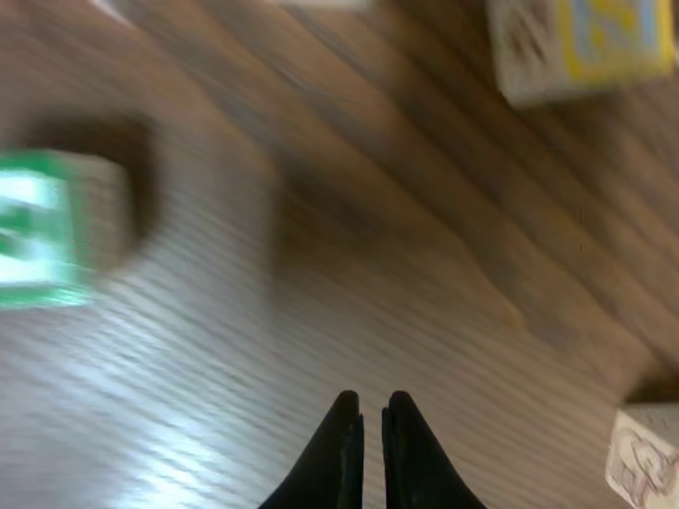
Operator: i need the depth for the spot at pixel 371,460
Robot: 5.7 in
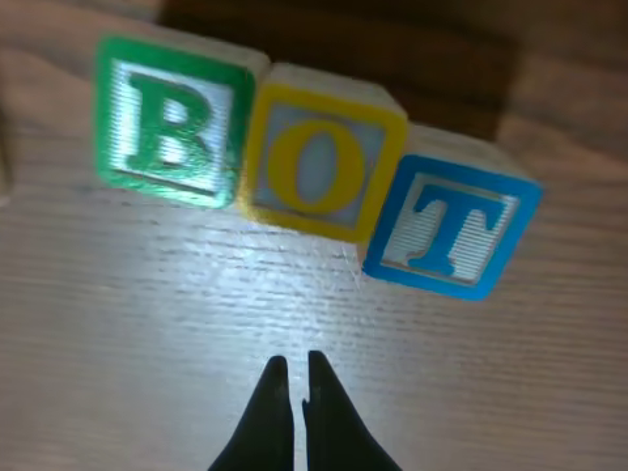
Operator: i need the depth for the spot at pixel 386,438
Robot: 6.6 in
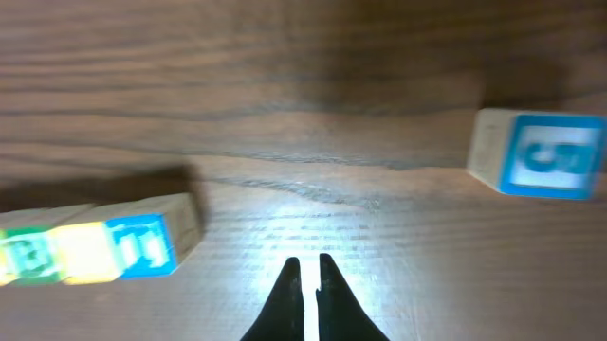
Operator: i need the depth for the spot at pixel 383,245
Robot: 6.2 in
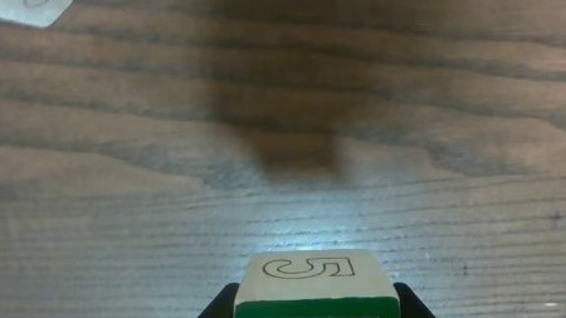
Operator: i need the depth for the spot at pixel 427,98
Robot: 5.3 in
